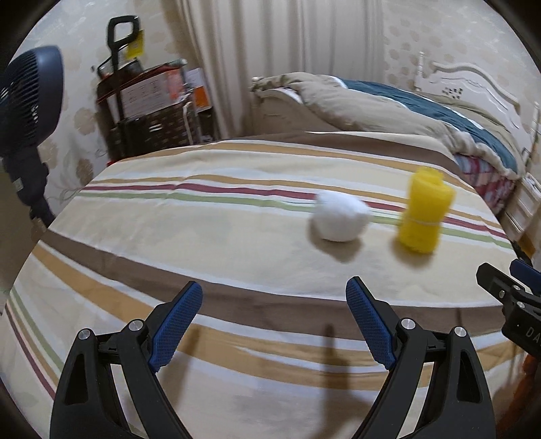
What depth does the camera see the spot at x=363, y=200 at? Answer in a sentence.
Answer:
The distance between the lens and the spot at x=363, y=200 is 22 centimeters.
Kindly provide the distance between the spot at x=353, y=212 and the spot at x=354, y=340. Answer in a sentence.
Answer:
The direct distance between the spot at x=353, y=212 and the spot at x=354, y=340 works out to 9 centimeters.
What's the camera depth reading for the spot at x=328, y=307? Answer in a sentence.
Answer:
Relative to the camera, the spot at x=328, y=307 sits at a depth of 14 centimeters.
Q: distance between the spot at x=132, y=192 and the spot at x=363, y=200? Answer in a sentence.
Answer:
As the crow flies, the spot at x=132, y=192 to the spot at x=363, y=200 is 32 centimeters.
